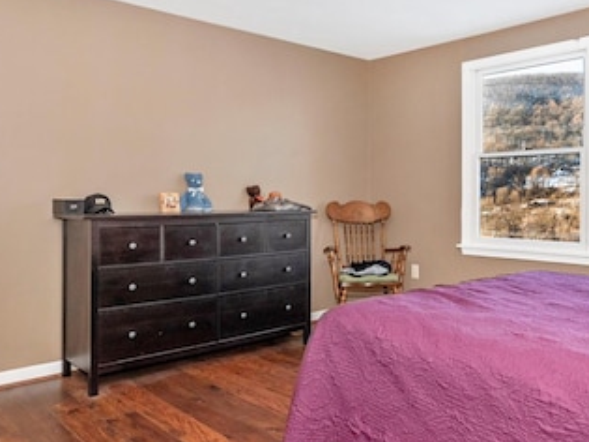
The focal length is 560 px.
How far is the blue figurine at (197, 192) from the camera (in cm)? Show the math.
Edges: (195, 172), (195, 212)
Actual size ~ 28.1 cm
Size in pixels = 212 - 172 = 40 px
Depth = focal length * actual size / size in pixels = 560 * 28.1 / 40 = 393.4 cm
